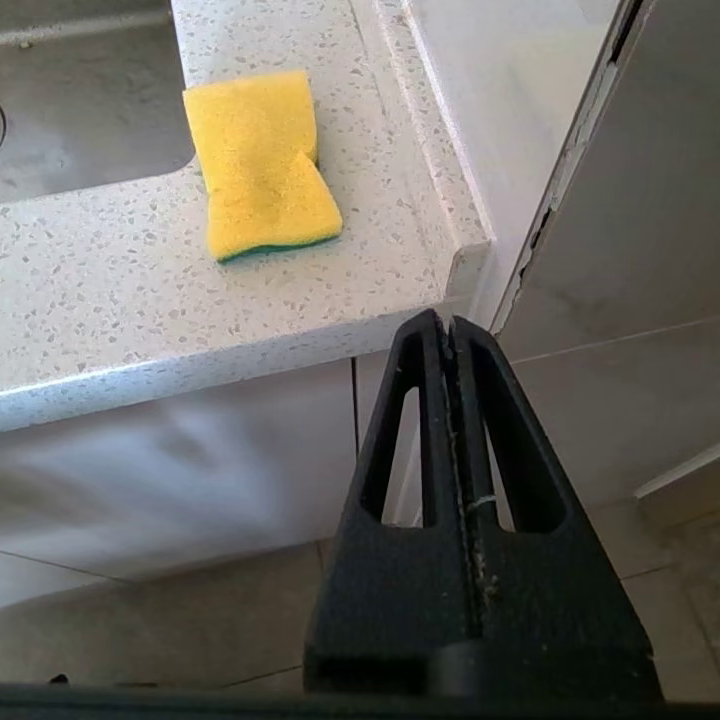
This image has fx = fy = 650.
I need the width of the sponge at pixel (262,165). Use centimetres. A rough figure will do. Probably around 5cm.
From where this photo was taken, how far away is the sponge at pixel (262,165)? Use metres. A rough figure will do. 0.31m from the camera.
